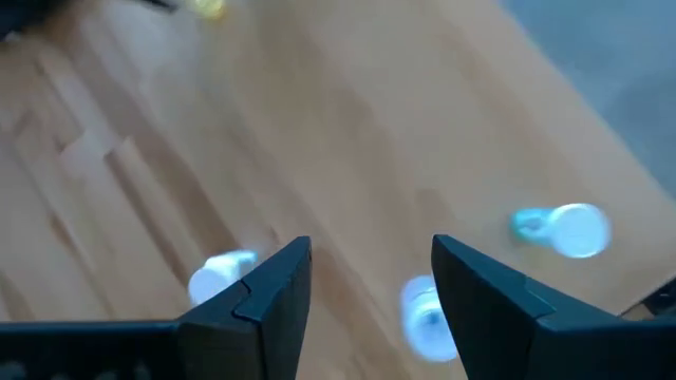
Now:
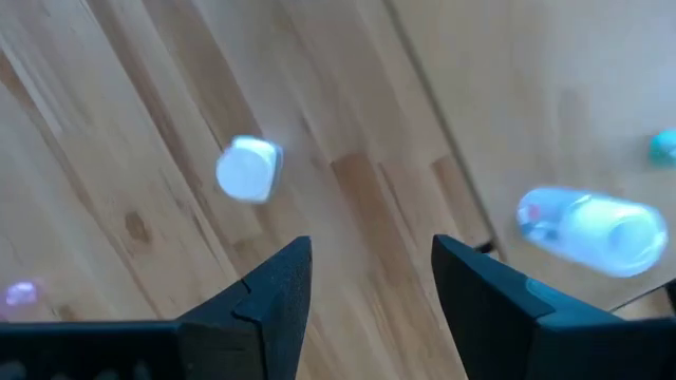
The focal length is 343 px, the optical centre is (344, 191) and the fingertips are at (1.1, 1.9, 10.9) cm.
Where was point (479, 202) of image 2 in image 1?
[368, 294]
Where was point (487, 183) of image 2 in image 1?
[370, 278]
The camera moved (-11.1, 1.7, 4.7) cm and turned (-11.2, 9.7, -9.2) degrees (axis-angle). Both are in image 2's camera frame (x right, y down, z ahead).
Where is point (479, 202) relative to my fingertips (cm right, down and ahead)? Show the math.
Same point in image 1: (368, 294)
Lens distortion: small
Corrected for the turn = (368, 294) rotated by (11.2, -9.7, 9.2) degrees = (299, 222)
Disparity in x = 299 - 479 = -180 px
Pixels from centre = 299 - 344 = -45 px
Depth = (focal length × move right - pixels from centre × move ahead) / disparity = (343 × (-11.1) - (-45) × 4.7) / (-180) = (-3807.3 - (-211.5)) / (-180) = -3595.8 / (-180) = 20.0 cm
Right of the camera = (x - centre x) × depth / focal length = (479 - 344) × 20.0 / 343 = 7.9 cm
Down from the camera = (y - centre y) × depth / focal length = (202 - 191) × 20.0 / 343 = 0.6 cm
From the fingertips = (right, down, depth) - fingertips = (7.9, 0.6, 20.0) - (1.1, 1.9, 10.9) = (6.8, -1.3, 9.1) cm
Between the fingers? no
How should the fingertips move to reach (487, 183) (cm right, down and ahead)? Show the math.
Same point in image 1: (370, 278)
Lens distortion: small
Corrected for the turn = (370, 278) rotated by (11.2, -9.7, 9.2) degrees = (303, 208)
Disparity in x = 303 - 487 = -184 px
Pixels from centre = 303 - 344 = -41 px
Depth = (focal length × move right - pixels from centre × move ahead) / disparity = (343 × (-11.1) - (-41) × 4.7) / (-184) = (-3807.3 - (-192.7)) / (-184) = -3614.6 / (-184) = 19.6 cm
Right of the camera = (x - centre x) × depth / focal length = (487 - 344) × 19.6 / 343 = 8.2 cm
Down from the camera = (y - centre y) × depth / focal length = (183 - 191) × 19.6 / 343 = -0.5 cm
From the fingertips = (right, down, depth) - fingertips = (8.2, -0.5, 19.6) - (1.1, 1.9, 10.9) = (7.1, -2.4, 8.7) cm
Between the fingers? no
